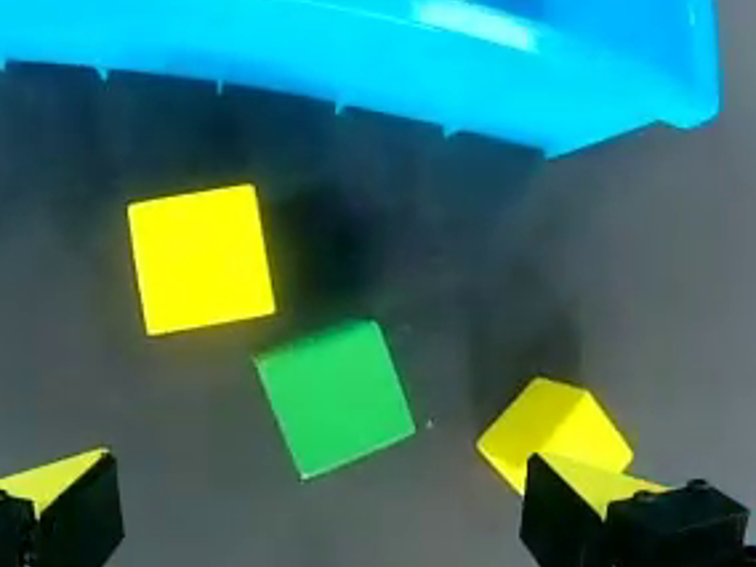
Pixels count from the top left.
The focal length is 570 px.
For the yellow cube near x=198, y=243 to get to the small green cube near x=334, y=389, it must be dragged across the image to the right.
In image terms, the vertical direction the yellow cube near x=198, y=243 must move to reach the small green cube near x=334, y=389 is down.
